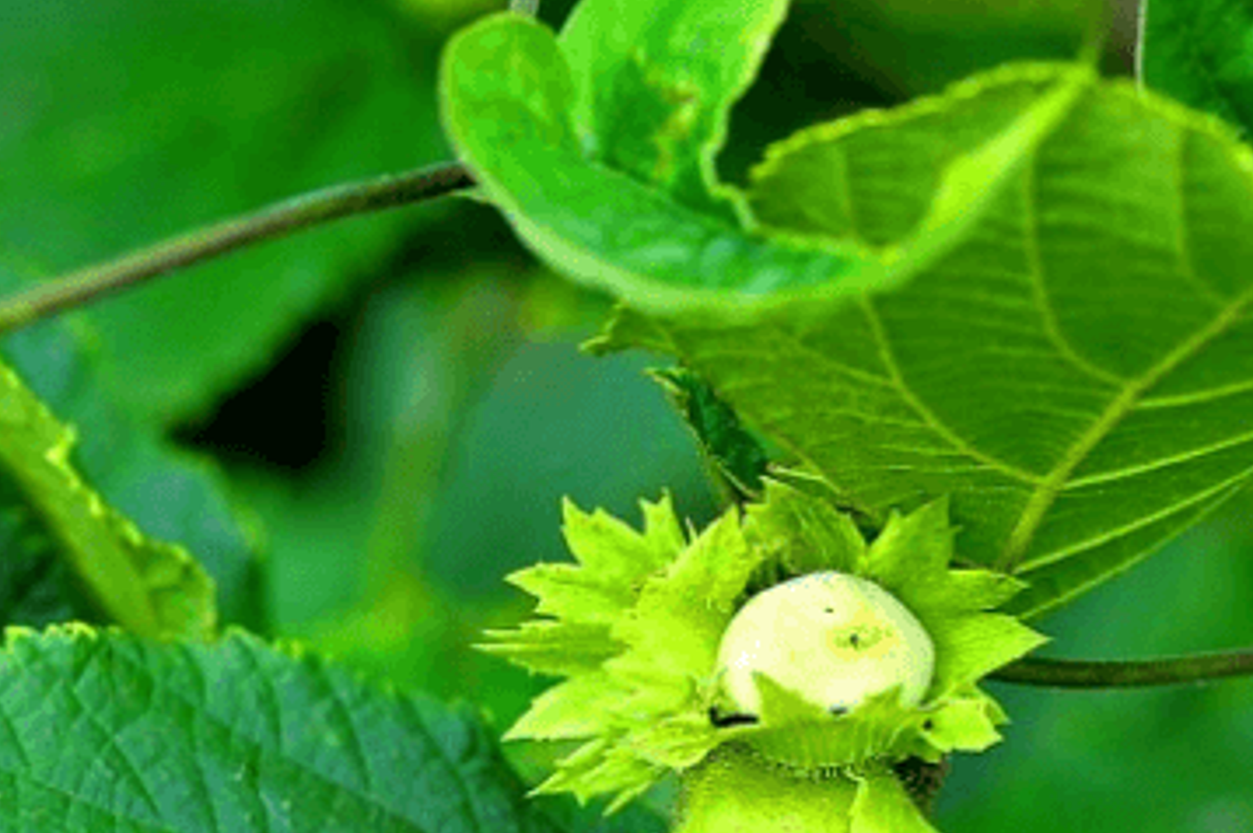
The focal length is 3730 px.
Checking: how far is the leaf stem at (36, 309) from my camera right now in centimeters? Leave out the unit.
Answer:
25.2
